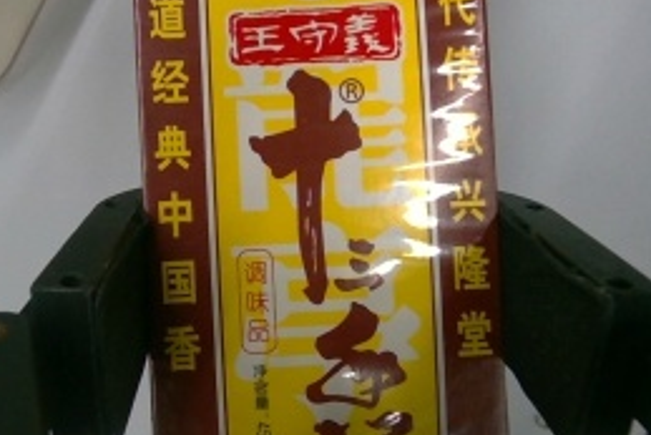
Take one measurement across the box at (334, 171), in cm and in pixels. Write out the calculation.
Real size ≈ 5.2 cm
Edges: (143, 180), (494, 164)
Size in pixels = √((494 − 143)² + (180 − 164)²) = 351 px
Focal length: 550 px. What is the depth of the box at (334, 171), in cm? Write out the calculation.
Distance from the camera = focal length × real size / size in pixels = 550 × 5.2 / 351 = 8.1 cm
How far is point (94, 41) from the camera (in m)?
0.192
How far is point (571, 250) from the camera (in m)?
0.072
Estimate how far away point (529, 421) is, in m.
0.137
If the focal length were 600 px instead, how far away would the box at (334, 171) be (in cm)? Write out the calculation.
Distance from the camera = focal length × real size / size in pixels = 600 × 5.2 / 351 = 8.9 cm
